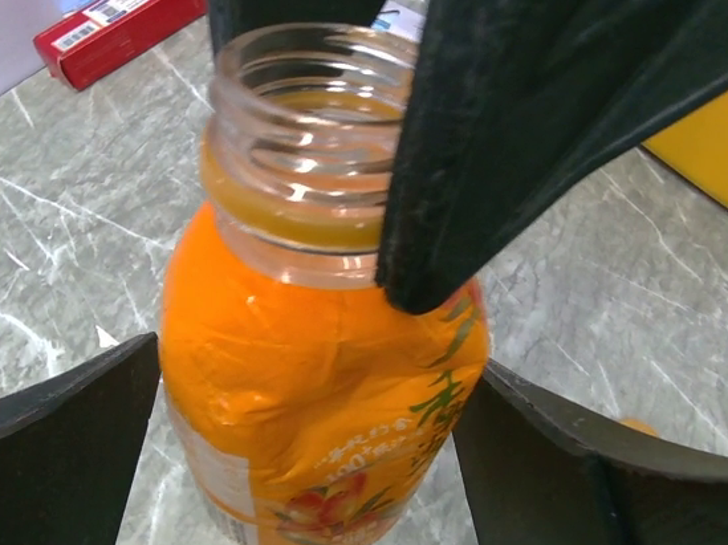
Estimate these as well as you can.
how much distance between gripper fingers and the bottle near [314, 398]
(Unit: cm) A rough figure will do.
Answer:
6
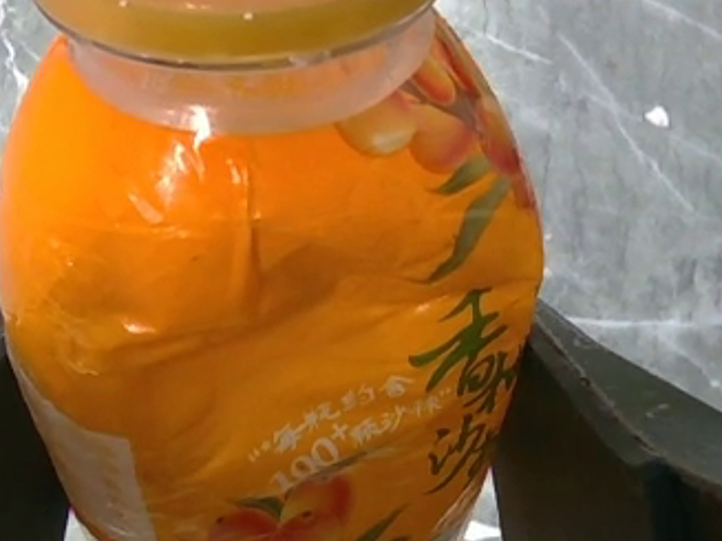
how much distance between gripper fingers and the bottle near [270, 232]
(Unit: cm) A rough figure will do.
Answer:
7
